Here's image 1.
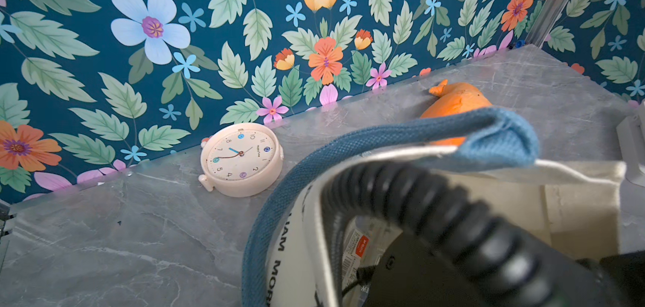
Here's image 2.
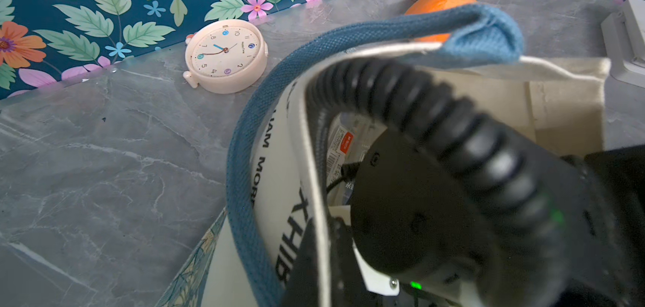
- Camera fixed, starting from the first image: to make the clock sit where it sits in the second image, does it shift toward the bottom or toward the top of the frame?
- Toward the top
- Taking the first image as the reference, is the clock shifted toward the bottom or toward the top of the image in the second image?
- Toward the top
